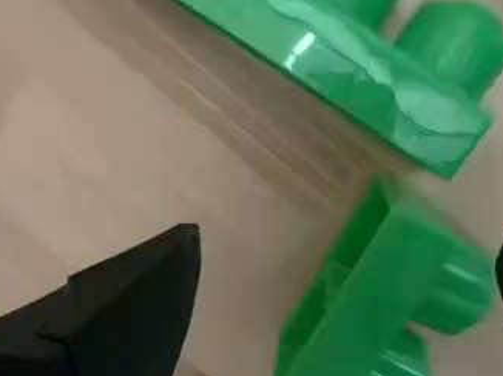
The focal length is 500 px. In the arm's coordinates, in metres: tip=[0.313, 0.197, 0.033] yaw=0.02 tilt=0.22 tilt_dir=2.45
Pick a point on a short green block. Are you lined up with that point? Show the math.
Short green block: pixel (389, 301)
Where the gripper would land: (360, 212)
Error right in the image: about 0.008 m
Error up in the image: about -0.012 m
Image right, in the arm's axes = (cos(yaw), sin(yaw)) = (cos(0.02), sin(0.02)) = (1.000, 0.020)
Image up, in the arm's axes = (-sin(yaw), cos(yaw)) = (-0.020, 1.000)
Move = error right * image right + error up * image up = 0.008 * (1.000, 0.020) + (-0.012) * (-0.020, 1.000) = (0.008, -0.012) m
New position = tip + move = (0.313, 0.197) + (0.008, -0.012) = (0.321, 0.185) m
Length of the move = sqrt(0.008^2 + (-0.012)^2) = 0.014 m
Lined up (within 0.02 m)? 0.014 < 0.02, so yes
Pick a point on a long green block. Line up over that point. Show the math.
Long green block: pixel (304, 6)
Where the gripper would land: (360, 212)
Error right in the image: about -0.013 m
Error up in the image: about 0.050 m
Image right, in the arm's axes = (cos(yaw), sin(yaw)) = (cos(0.02), sin(0.02)) = (1.000, 0.020)
Image up, in the arm's axes = (-sin(yaw), cos(yaw)) = (-0.020, 1.000)
Move = error right * image right + error up * image up = -0.013 * (1.000, 0.020) + 0.050 * (-0.020, 1.000) = (-0.014, 0.050) m
New position = tip + move = (0.313, 0.197) + (-0.014, 0.050) = (0.299, 0.247) m
Length of the move = sqrt((-0.014)^2 + 0.050^2) = 0.052 m
Already lined up (within 0.02 m)? 0.052 >= 0.02, so no
